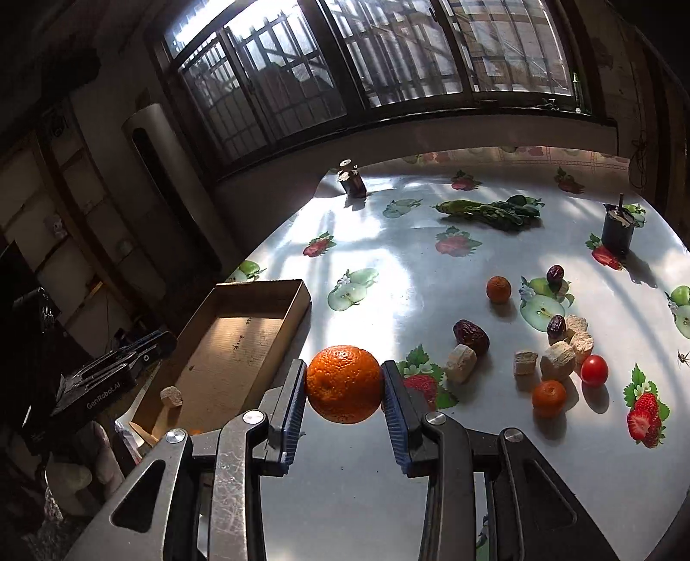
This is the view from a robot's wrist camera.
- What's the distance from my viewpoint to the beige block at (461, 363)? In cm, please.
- ~21.6 centimeters
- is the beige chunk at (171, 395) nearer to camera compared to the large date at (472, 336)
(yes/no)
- No
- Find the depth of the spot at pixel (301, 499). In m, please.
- ~0.191 meters
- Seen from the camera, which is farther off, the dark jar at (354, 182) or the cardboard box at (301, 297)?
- The dark jar
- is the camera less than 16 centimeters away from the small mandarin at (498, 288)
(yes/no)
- No
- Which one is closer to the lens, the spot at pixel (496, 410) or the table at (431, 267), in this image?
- The spot at pixel (496, 410)
